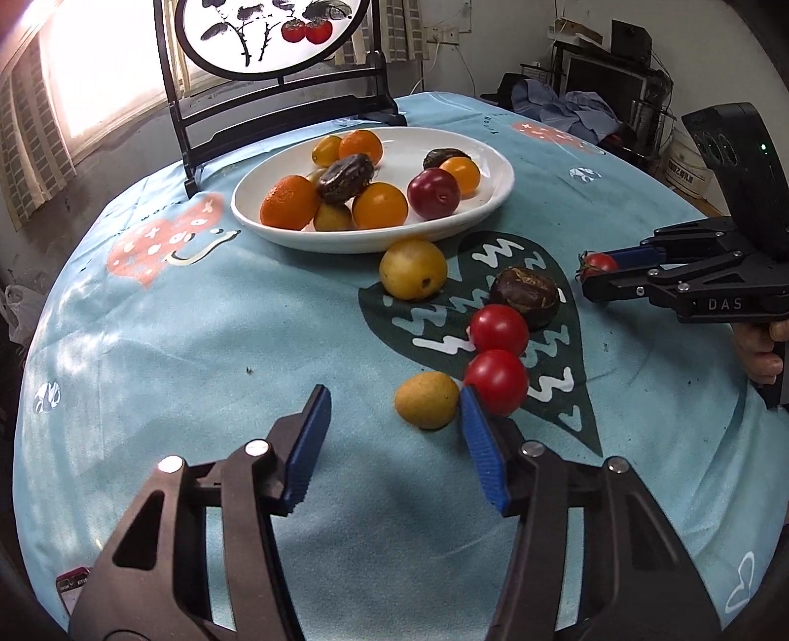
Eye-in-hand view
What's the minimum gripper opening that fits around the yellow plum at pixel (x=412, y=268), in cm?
3.9
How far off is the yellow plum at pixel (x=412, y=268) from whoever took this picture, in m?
0.163
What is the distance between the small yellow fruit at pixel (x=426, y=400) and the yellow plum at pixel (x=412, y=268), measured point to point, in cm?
7.5
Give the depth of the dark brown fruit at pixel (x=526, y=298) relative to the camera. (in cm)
15.1
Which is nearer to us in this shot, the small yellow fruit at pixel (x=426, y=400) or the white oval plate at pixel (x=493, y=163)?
small yellow fruit
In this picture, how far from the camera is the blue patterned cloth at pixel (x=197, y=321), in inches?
6.8
